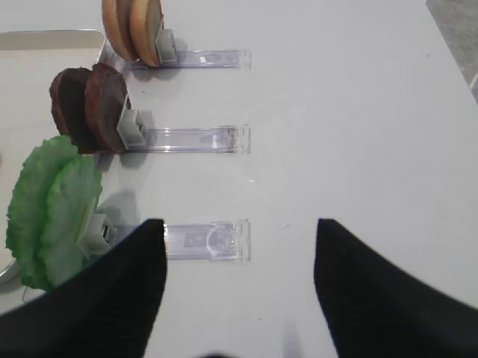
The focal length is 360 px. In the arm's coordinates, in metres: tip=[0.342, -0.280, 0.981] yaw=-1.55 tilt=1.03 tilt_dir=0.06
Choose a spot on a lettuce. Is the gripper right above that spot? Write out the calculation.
Lettuce: pixel (52, 208)
Where the gripper would land: (253, 353)
Gap right in the image: about -0.121 m
Gap up in the image: about 0.065 m
Image right, in the arm's axes = (cos(yaw), sin(yaw)) = (cos(-1.55), sin(-1.55)) = (0.021, -1.000)
Image up, in the arm's axes = (-sin(yaw), cos(yaw)) = (1.000, 0.021)
Move = gap right * image right + gap up * image up = -0.121 * (0.021, -1.000) + 0.065 * (1.000, 0.021) = (0.062, 0.122) m
New position = tip + move = (0.342, -0.280) + (0.062, 0.122) = (0.404, -0.158) m
Distance to move = sqrt(0.062^2 + 0.122^2) = 0.137 m
Lined up (within 0.02 m)? 0.137 >= 0.02, so no
